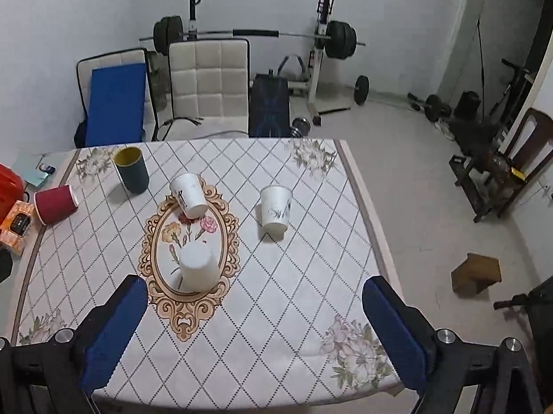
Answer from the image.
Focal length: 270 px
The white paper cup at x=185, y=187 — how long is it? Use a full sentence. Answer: The span of the white paper cup at x=185, y=187 along its longest direction is 10.7 centimetres.
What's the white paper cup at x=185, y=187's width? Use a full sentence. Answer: The physical width of the white paper cup at x=185, y=187 comes out to 6.1 centimetres.
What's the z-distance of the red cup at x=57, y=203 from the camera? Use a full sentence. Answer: As far as I can tell, the red cup at x=57, y=203 is 55.5 centimetres from the camera.
